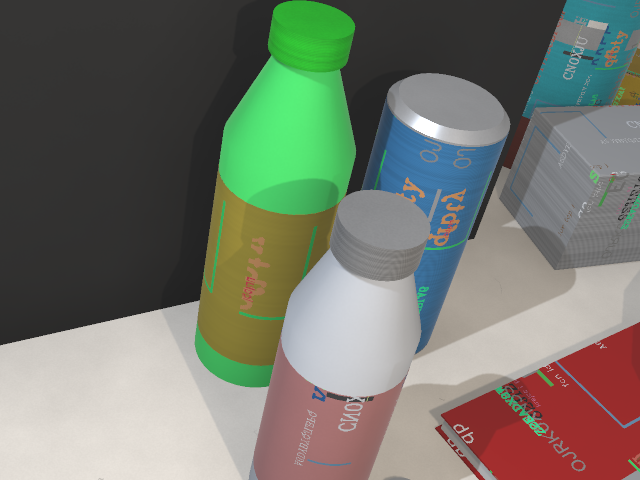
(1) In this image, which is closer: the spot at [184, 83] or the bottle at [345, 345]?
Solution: the bottle at [345, 345]
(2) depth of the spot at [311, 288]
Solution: ~11.3 inches
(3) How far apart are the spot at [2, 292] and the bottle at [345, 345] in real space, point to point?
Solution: ~6.7 inches
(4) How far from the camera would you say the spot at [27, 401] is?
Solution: ~14.5 inches
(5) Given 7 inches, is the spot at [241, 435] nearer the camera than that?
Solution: no
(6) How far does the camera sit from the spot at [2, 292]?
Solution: ~14.6 inches
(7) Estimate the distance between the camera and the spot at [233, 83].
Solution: ~14.1 inches
